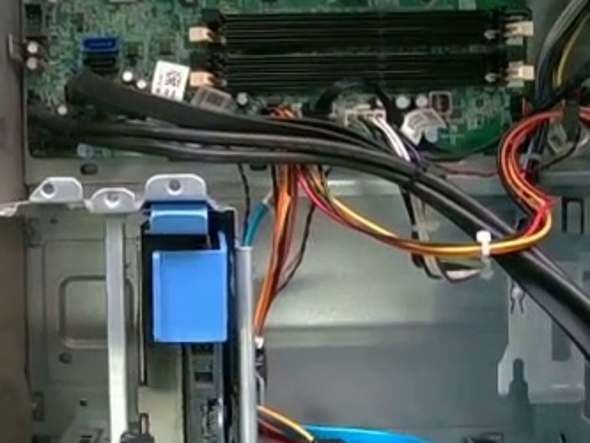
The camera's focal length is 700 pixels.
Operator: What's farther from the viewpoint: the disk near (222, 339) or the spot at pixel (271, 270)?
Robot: the spot at pixel (271, 270)
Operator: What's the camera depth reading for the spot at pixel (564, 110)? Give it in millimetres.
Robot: approximately 317 millimetres
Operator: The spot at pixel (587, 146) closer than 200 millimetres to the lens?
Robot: nope
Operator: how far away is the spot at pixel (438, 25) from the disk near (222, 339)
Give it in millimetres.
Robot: approximately 211 millimetres
